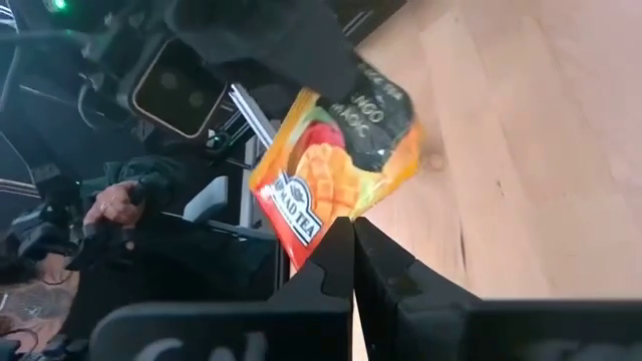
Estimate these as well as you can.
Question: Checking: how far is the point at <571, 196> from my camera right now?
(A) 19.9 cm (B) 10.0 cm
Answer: A

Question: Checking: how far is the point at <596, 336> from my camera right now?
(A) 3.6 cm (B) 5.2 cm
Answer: A

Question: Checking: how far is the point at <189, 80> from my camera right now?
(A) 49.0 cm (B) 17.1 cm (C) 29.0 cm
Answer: B

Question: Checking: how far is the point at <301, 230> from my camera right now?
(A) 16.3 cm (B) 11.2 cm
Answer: B

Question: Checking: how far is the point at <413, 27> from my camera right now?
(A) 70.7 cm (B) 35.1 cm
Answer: B

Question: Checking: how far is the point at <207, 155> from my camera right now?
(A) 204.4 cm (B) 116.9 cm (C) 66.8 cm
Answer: C

